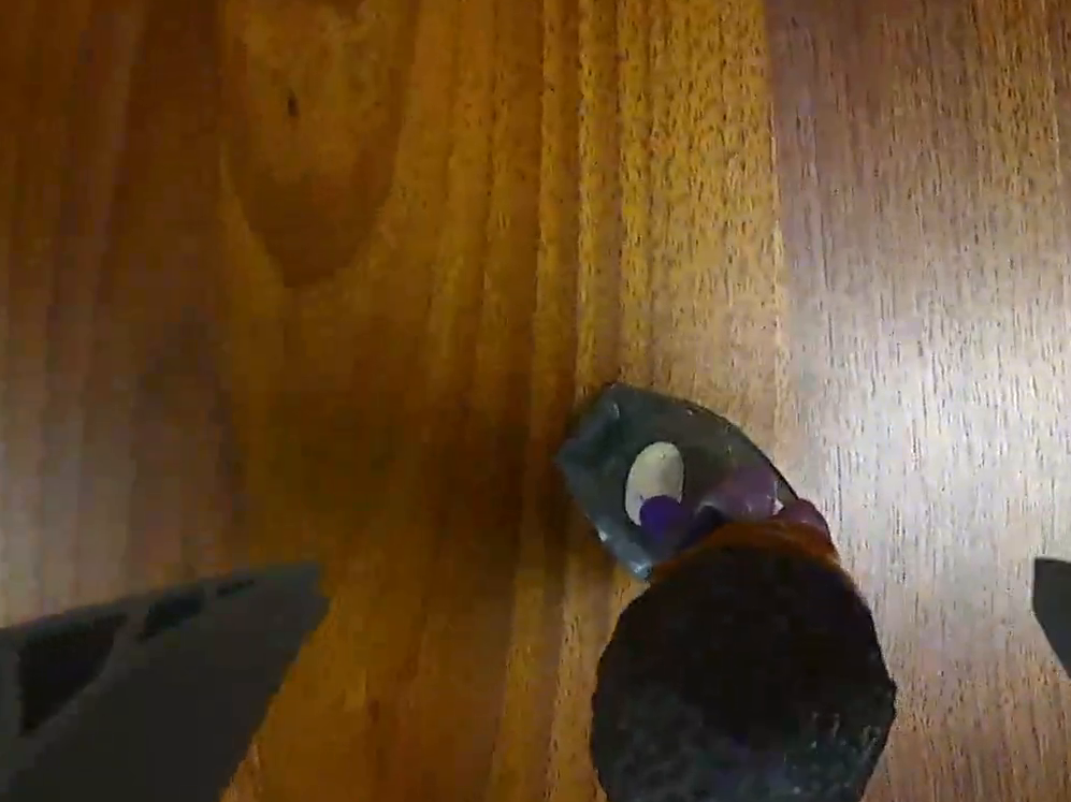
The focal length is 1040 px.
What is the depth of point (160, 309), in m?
0.230
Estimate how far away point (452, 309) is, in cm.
23.3
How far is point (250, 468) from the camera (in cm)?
23.0
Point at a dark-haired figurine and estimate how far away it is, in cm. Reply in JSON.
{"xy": [748, 700], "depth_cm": 13.0}
